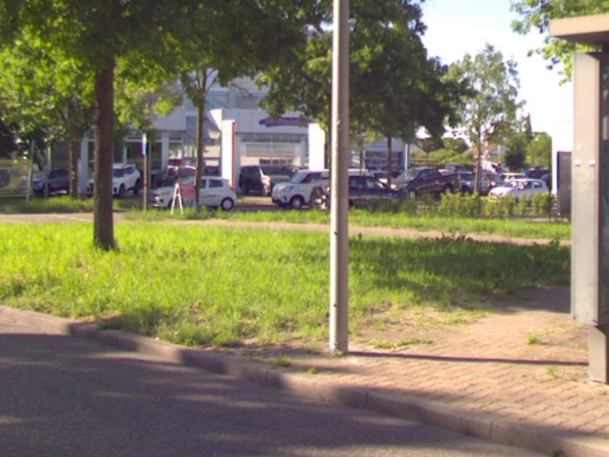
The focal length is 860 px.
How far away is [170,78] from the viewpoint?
14.8m

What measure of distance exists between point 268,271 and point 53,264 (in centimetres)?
307

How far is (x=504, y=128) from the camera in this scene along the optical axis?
33336 millimetres

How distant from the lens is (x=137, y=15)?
11.2m

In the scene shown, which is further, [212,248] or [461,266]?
[212,248]

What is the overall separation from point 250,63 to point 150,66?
3290 millimetres

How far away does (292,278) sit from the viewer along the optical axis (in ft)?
36.2

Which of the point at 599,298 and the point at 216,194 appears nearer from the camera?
the point at 599,298

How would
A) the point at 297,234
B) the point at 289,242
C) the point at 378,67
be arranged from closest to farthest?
the point at 289,242 < the point at 297,234 < the point at 378,67

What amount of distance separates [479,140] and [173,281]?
25.8m

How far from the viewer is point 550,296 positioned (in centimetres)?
1036

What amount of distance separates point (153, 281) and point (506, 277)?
15.0 ft

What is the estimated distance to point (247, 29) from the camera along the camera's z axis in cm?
1250

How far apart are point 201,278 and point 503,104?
24.3 metres

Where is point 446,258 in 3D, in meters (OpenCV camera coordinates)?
(2.18, 0.43, 13.03)

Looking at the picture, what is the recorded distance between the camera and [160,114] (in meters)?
26.0

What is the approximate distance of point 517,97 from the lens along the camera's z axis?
35.4 meters

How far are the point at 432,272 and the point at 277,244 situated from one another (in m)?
4.85

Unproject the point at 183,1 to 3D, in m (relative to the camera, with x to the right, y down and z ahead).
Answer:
(-1.58, -2.92, 11.27)

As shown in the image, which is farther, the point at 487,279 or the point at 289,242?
the point at 289,242

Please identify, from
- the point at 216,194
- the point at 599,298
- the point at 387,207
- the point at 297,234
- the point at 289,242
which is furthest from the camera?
the point at 216,194

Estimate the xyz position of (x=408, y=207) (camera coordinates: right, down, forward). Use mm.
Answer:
(3603, -717, 29418)

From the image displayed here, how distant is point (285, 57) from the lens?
13005mm
